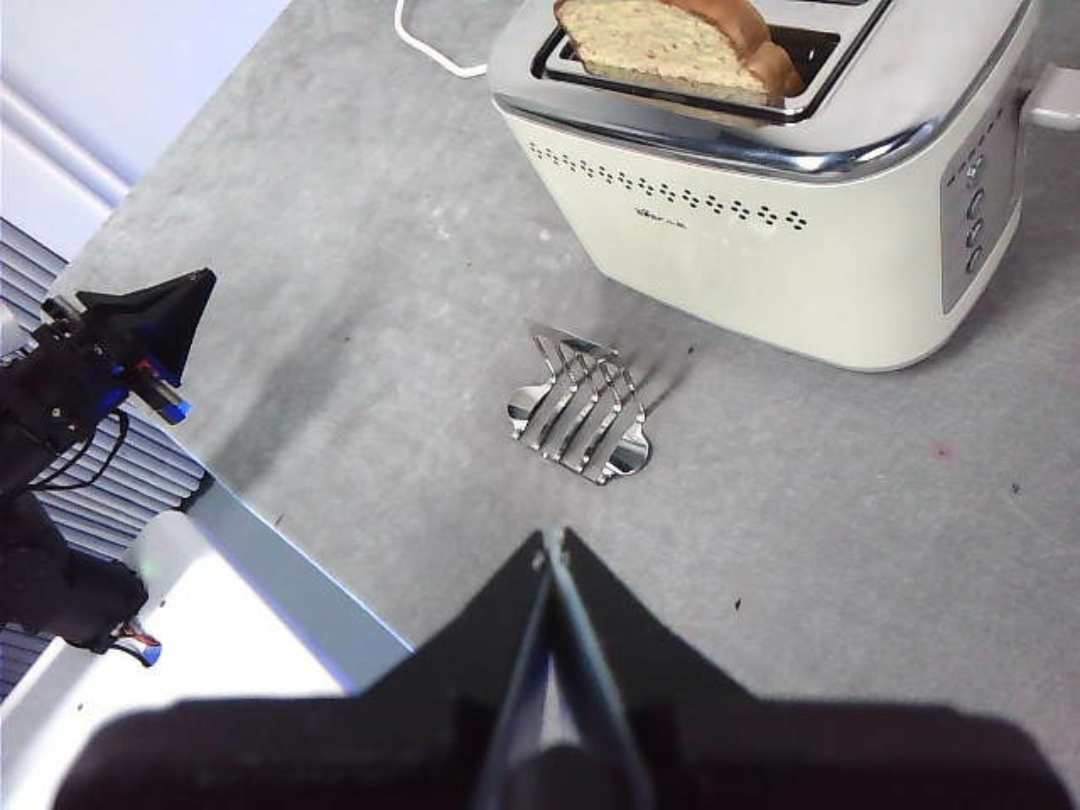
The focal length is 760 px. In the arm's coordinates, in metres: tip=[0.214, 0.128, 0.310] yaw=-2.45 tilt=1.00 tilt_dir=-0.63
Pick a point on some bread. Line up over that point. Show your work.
Bread: pixel (714, 49)
Where the gripper would land: (779, 798)
Gap right in the picture ≈ 0.038 m (measured parallel to the ground, though from here the point appears left of the landing spot)
Gap up in the picture ≈ 0.248 m
Picture right, in the arm's axes = (cos(yaw), sin(yaw)) = (cos(-2.45), sin(-2.45)) = (-0.770, -0.638)
Picture up, in the arm's axes = (-sin(yaw), cos(yaw)) = (0.638, -0.770)
Move = gap right · picture right + gap up · picture up = 0.038 · (-0.770, -0.638) + 0.248 · (0.638, -0.770) = (0.129, -0.215) m
New position = tip + move = (0.214, 0.128) + (0.129, -0.215) = (0.343, -0.087) m
Distance to move = √(0.129² + (-0.215)²) = 0.251 m
Already lined up (within 0.02 m)? 0.251 ≥ 0.02, so no
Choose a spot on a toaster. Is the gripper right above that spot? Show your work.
Toaster: pixel (834, 220)
Where the gripper would land: (779, 798)
Gap right in the picture ≈ 0.072 m
Gap up in the picture ≈ 0.195 m
Picture right, in the arm's axes = (cos(yaw), sin(yaw)) = (cos(-2.45), sin(-2.45)) = (-0.770, -0.638)
Picture up, in the arm's axes = (-sin(yaw), cos(yaw)) = (0.638, -0.770)
Move = gap right · picture right + gap up · picture up = 0.072 · (-0.770, -0.638) + 0.195 · (0.638, -0.770) = (0.069, -0.196) m
New position = tip + move = (0.214, 0.128) + (0.069, -0.196) = (0.283, -0.068) m
Distance to move = √(0.069² + (-0.196)²) = 0.208 m
Lined up (within 0.02 m)? 0.208 ≥ 0.02, so no
